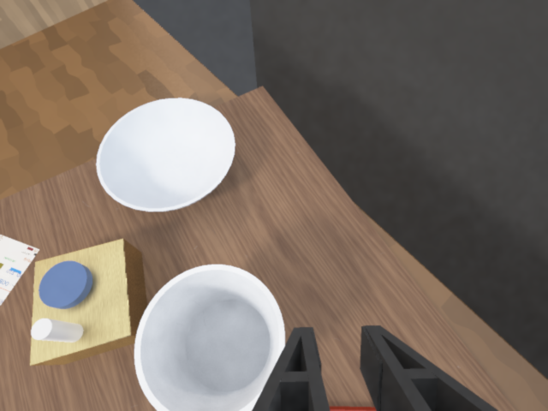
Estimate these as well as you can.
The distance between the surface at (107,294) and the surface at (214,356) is 10 cm.
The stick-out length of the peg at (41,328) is 4 cm.
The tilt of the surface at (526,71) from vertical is 0°.
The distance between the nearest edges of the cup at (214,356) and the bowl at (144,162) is 8 cm.
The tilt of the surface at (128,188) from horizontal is 45°.
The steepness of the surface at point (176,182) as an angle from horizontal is 0°.
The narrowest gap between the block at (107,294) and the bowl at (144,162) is 3 cm.
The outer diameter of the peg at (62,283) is 4 cm.
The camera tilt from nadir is 26°.
